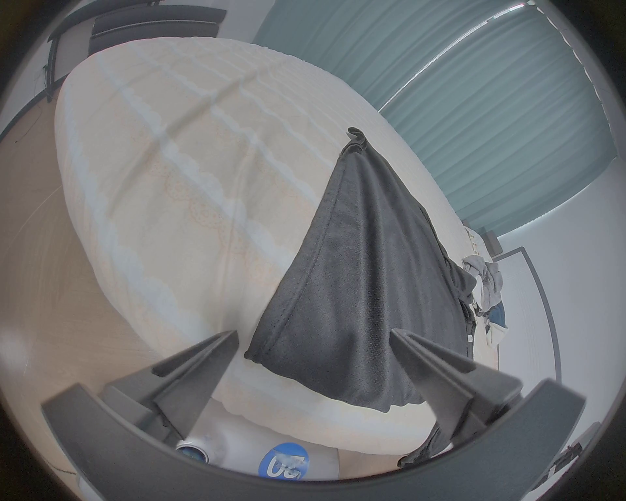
- Guess how far the point at [282, 373] is from the lens.
a: 8.7 cm b: 16.6 cm c: 31.9 cm
- a
- Estimate depth: the point at [461, 269].
a: 70.3 cm b: 32.2 cm
- b
- How far off is the point at [195, 341] from whoever took this picture?
a: 4.8 cm b: 7.4 cm
- b
- What depth would a depth sensor at the camera report for the point at [285, 398]?
a: 15.9 cm b: 8.4 cm
- b
